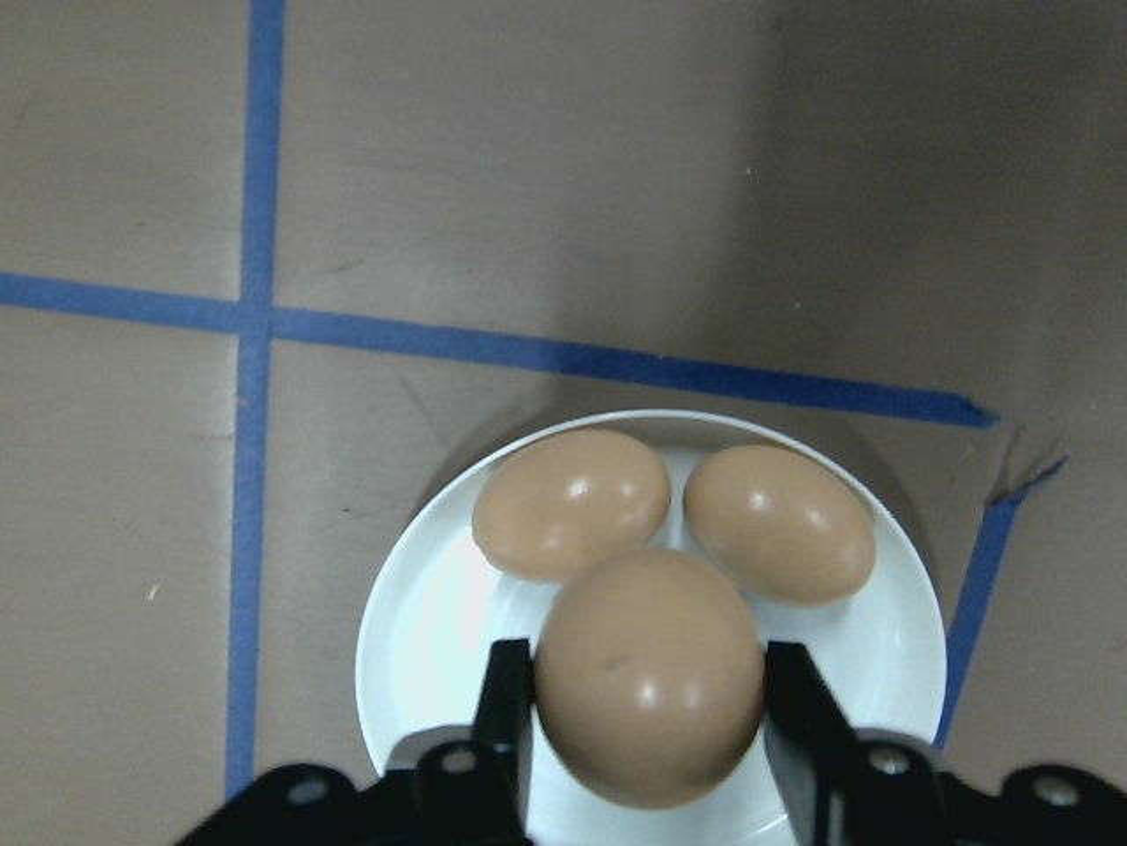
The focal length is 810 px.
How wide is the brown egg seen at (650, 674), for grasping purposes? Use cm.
3.7 centimetres.

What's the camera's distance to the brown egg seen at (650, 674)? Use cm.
12.4 centimetres.

